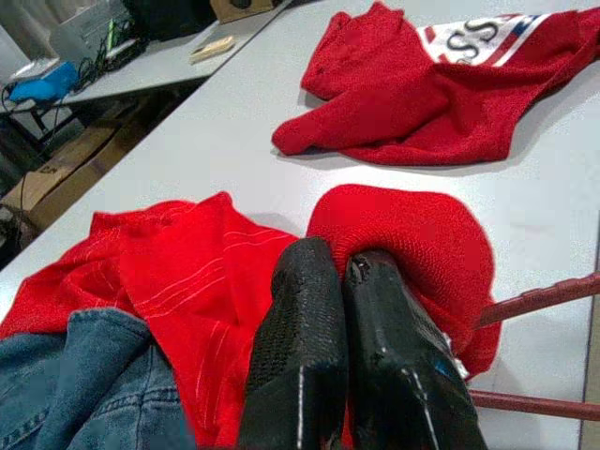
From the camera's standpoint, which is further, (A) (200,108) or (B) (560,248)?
(A) (200,108)

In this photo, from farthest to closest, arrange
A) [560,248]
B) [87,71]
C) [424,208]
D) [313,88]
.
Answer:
[87,71], [313,88], [560,248], [424,208]

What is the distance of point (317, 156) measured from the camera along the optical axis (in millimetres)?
451

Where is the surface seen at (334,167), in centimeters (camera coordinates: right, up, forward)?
(3.6, 6.3, 42.4)

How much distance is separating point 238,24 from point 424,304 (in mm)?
1128

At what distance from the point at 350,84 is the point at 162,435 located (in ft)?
1.332

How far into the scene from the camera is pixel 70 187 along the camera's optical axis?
1173 millimetres

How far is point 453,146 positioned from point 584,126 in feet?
0.356

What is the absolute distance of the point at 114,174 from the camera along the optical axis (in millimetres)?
650

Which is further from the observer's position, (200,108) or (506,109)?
(200,108)

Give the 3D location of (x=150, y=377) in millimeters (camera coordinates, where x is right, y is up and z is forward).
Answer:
(-91, -93, 228)

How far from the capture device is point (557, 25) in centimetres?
37.0

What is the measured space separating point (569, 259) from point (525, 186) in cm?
7.8

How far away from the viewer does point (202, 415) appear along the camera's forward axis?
0.200m

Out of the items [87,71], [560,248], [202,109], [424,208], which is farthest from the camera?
[87,71]

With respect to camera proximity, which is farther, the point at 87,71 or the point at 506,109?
the point at 87,71

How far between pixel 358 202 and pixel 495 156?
0.288 m

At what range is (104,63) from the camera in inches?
49.51

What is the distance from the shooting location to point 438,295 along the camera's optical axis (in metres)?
0.091

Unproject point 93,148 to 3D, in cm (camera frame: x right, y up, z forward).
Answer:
(-72.2, 26.0, 130.8)

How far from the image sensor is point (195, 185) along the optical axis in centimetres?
51.2

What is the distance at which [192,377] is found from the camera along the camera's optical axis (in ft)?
0.683

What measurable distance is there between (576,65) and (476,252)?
0.376 m
